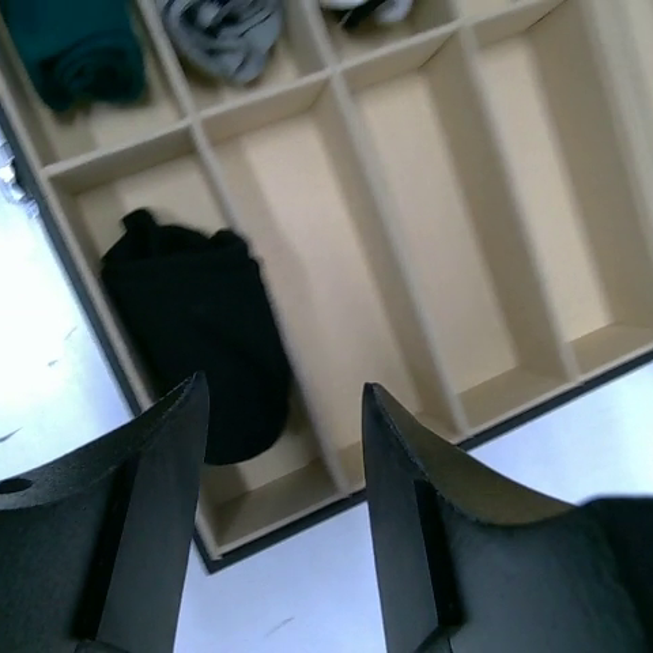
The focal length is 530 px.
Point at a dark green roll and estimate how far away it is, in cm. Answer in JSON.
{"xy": [80, 51], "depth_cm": 18.3}
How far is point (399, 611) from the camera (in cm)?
8.7
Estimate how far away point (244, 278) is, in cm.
20.5
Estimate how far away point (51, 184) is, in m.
0.192
